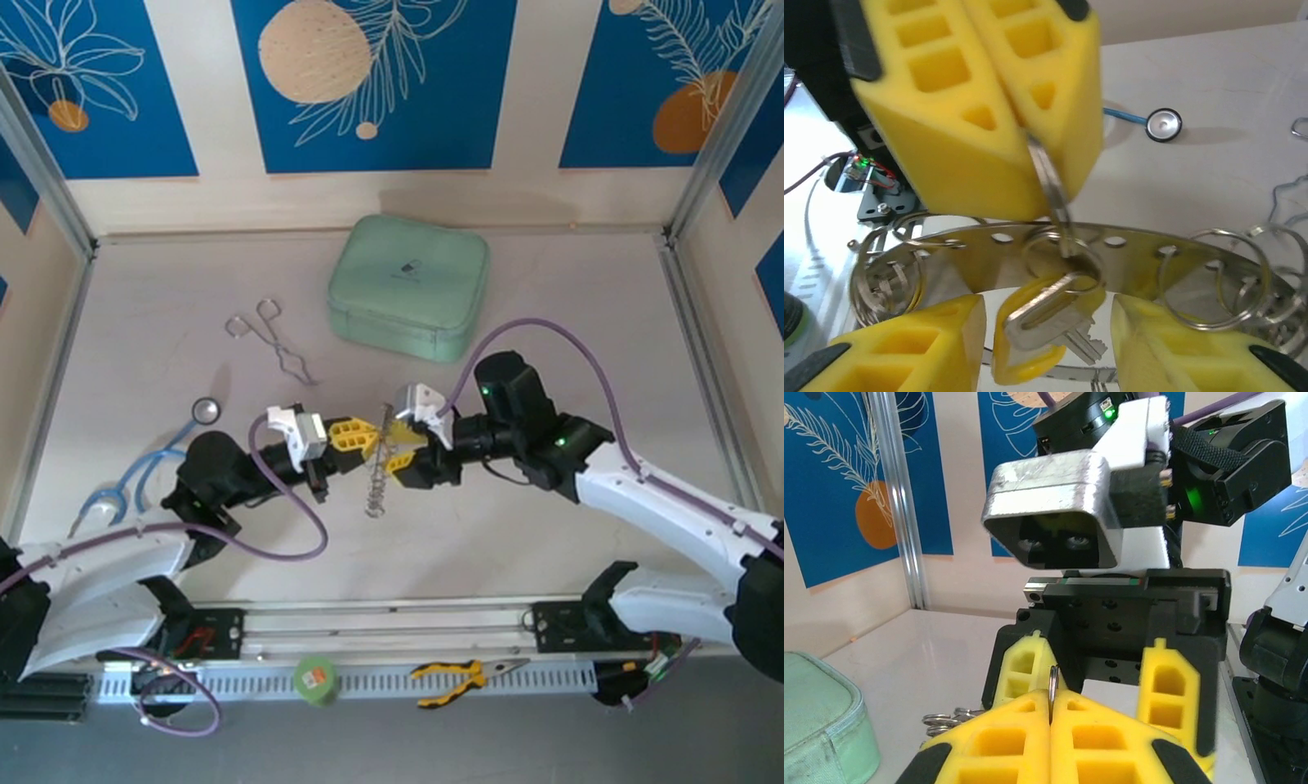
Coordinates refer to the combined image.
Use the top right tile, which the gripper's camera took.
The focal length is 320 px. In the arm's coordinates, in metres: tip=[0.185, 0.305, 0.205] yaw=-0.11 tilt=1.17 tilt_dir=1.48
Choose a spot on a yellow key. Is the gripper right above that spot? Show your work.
Yellow key: at (1003, 343)
Where the gripper would land: (1049, 310)
Offset right in the picture ≈ -0.011 m
Offset up in the picture ≈ -0.011 m
Picture right, in the arm's axes = (cos(yaw), sin(yaw)) = (cos(-0.11), sin(-0.11)) = (0.994, -0.110)
Picture up, in the arm's axes = (-sin(yaw), cos(yaw)) = (0.110, 0.994)
Move = offset right · picture right + offset up · picture up = -0.011 · (0.994, -0.110) + (-0.011) · (0.110, 0.994) = (-0.012, -0.010) m
New position = tip + move = (0.185, 0.305) + (-0.012, -0.010) = (0.173, 0.295) m
Length of the move = √((-0.012)² + (-0.010)²) = 0.016 m
Lined up (within 0.02 m)? 0.016 < 0.02, so yes
